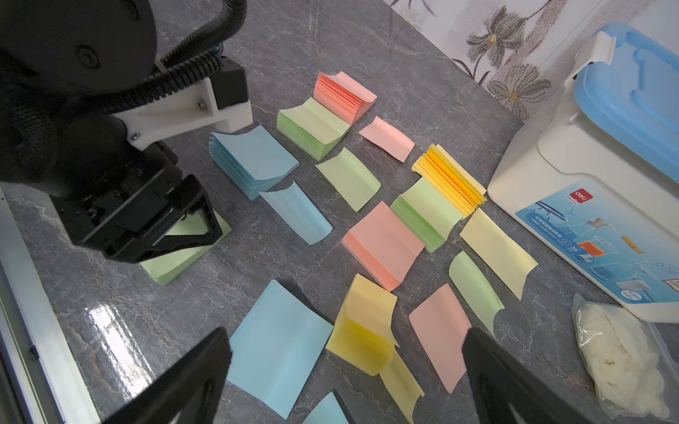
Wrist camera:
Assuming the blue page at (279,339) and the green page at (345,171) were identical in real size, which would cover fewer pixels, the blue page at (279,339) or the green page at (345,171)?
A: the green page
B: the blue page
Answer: A
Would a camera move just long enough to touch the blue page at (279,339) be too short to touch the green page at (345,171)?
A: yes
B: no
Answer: A
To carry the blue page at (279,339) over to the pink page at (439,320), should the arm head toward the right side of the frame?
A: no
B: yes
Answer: B
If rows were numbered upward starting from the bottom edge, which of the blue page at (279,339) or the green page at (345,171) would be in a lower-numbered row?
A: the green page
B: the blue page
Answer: B
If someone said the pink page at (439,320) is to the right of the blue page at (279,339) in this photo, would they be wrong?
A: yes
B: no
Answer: B
